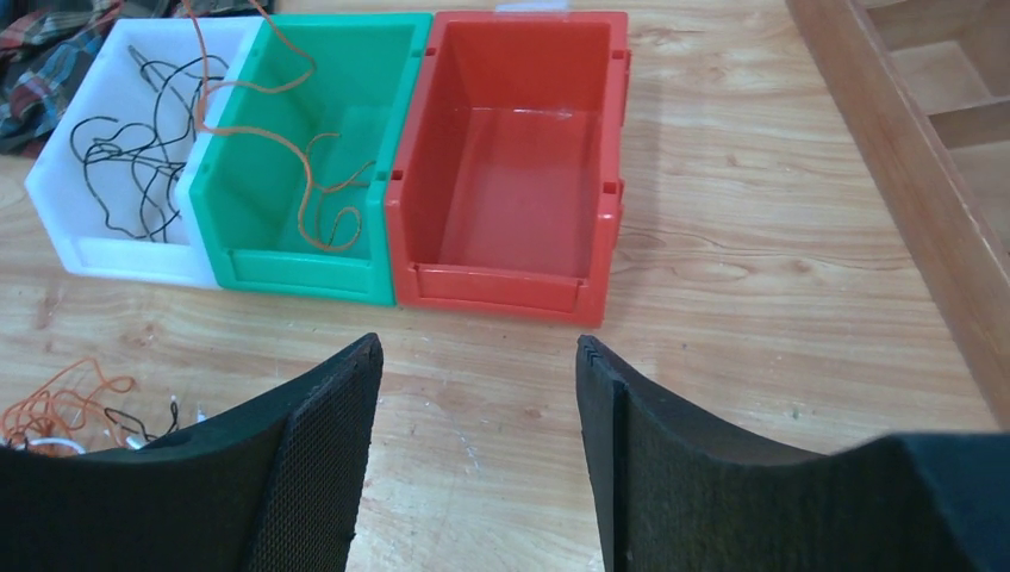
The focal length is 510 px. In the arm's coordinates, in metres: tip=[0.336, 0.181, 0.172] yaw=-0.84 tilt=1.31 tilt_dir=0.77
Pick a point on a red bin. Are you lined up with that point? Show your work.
Red bin: at (506, 185)
Where the gripper would land if lowered vertically: (533, 434)
Error right in the image ≈ -0.013 m
Error up in the image ≈ 0.166 m
Image right, in the arm's axes = (cos(yaw), sin(yaw)) = (cos(-0.84), sin(-0.84)) = (0.667, -0.745)
Image up, in the arm's axes = (-sin(yaw), cos(yaw)) = (0.745, 0.667)
Move = error right * image right + error up * image up = -0.013 * (0.667, -0.745) + 0.166 * (0.745, 0.667) = (0.115, 0.120) m
Target = tip + move = (0.336, 0.181) + (0.115, 0.120) = (0.451, 0.301) m
Distance to move = sqrt(0.115^2 + 0.120^2) = 0.166 m
Lined up (within 0.02 m)? 0.166 >= 0.02, so no
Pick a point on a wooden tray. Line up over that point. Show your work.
Wooden tray: at (910, 54)
Where the gripper would land if lowered vertically: (533, 434)
Error right in the image ≈ 0.265 m
Error up in the image ≈ 0.243 m
Image right, in the arm's axes = (cos(yaw), sin(yaw)) = (cos(-0.84), sin(-0.84)) = (0.667, -0.745)
Image up, in the arm's axes = (-sin(yaw), cos(yaw)) = (0.745, 0.667)
Move = error right * image right + error up * image up = 0.265 * (0.667, -0.745) + 0.243 * (0.745, 0.667) = (0.358, -0.035) m
Target = tip + move = (0.336, 0.181) + (0.358, -0.035) = (0.694, 0.146) m
Distance to move = sqrt(0.358^2 + (-0.035)^2) = 0.360 m
Lined up before moving (within 0.02 m)? 0.360 >= 0.02, so no
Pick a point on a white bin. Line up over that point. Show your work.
White bin: at (162, 256)
Where the gripper would land if lowered vertically: (533, 434)
Error right in the image ≈ -0.232 m
Error up in the image ≈ 0.108 m
Image right, in the arm's axes = (cos(yaw), sin(yaw)) = (cos(-0.84), sin(-0.84)) = (0.667, -0.745)
Image up, in the arm's axes = (-sin(yaw), cos(yaw)) = (0.745, 0.667)
Move = error right * image right + error up * image up = -0.232 * (0.667, -0.745) + 0.108 * (0.745, 0.667) = (-0.074, 0.245) m
Target = tip + move = (0.336, 0.181) + (-0.074, 0.245) = (0.262, 0.426) m
Distance to move = sqrt((-0.074)^2 + 0.245^2) = 0.256 m
Lined up before moving (within 0.02 m)? 0.256 >= 0.02, so no
